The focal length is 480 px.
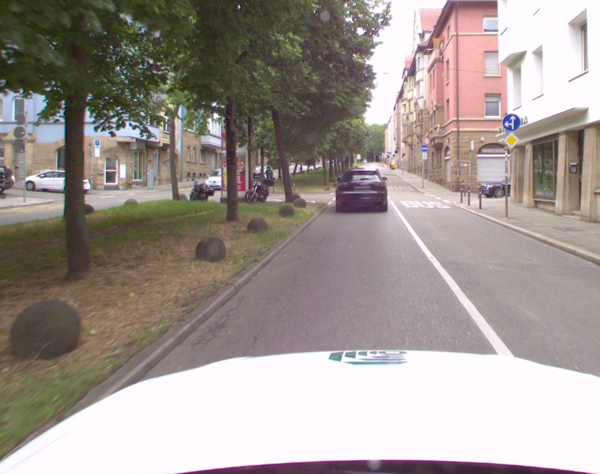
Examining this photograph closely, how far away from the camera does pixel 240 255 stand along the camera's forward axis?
832cm

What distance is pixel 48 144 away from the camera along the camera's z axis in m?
37.2

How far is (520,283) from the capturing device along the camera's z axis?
21.0 ft

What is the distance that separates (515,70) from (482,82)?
16.0 meters

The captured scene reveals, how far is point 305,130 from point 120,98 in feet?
28.1

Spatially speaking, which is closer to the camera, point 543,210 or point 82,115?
point 82,115

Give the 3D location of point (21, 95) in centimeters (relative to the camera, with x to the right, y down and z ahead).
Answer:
(-2009, -1040, 3697)

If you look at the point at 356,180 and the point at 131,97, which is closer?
the point at 131,97

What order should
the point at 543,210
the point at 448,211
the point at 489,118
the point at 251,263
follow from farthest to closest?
the point at 489,118
the point at 448,211
the point at 543,210
the point at 251,263

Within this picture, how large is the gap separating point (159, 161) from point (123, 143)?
647 centimetres

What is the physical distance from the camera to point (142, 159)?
4080 centimetres

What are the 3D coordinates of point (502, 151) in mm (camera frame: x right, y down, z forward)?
(15521, -6326, 34308)

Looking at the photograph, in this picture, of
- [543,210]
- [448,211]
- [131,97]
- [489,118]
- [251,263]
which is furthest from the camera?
[489,118]

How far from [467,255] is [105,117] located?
44.1 ft

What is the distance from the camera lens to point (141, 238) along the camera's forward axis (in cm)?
974

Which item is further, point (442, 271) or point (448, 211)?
point (448, 211)

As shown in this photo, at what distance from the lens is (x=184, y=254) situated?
8.53 m

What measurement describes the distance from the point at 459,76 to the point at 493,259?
30198 millimetres

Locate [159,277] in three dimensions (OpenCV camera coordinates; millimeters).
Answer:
(-1796, 490, 6776)

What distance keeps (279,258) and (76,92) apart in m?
4.16

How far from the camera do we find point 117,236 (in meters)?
9.85

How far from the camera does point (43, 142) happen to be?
1468 inches

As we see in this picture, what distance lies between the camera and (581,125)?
13175 mm
